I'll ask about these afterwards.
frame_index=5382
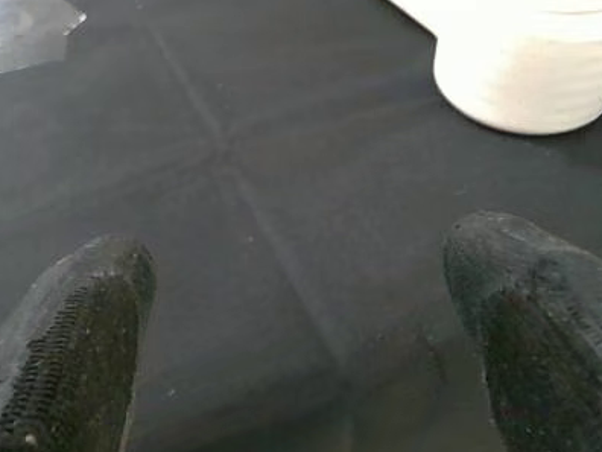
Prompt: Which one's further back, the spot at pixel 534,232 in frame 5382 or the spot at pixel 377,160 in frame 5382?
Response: The spot at pixel 377,160 in frame 5382

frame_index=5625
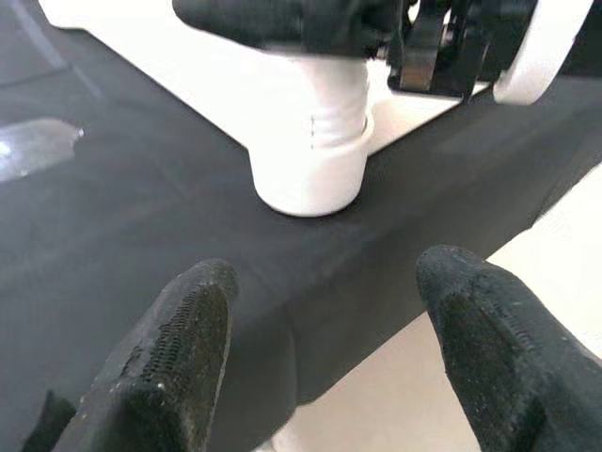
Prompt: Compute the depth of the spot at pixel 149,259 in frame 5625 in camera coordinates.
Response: Approximately 0.182 meters

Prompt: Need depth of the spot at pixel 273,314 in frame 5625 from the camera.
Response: Approximately 0.170 meters

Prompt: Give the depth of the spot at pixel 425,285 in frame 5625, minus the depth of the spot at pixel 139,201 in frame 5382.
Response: -0.098 meters

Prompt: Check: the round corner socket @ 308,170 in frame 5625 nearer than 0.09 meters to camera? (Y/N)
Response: N

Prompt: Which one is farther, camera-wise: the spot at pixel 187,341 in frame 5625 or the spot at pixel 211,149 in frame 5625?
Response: The spot at pixel 211,149 in frame 5625

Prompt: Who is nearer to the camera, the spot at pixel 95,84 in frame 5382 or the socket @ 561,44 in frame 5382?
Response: The socket @ 561,44 in frame 5382

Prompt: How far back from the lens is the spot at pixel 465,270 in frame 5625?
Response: Approximately 0.081 meters

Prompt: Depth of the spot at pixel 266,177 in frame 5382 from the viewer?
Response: Approximately 0.201 meters

